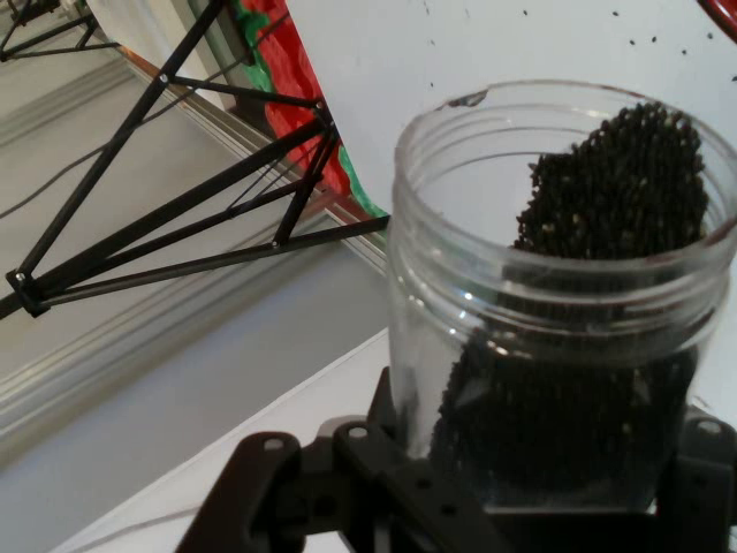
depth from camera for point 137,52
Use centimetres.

approximately 187.8 centimetres

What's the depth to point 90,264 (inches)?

approximately 32.4 inches

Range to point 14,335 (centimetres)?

approximately 113.8 centimetres

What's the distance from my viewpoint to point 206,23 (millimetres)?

approximately 829 millimetres

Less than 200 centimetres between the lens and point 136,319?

yes

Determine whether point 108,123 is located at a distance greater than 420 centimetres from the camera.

no

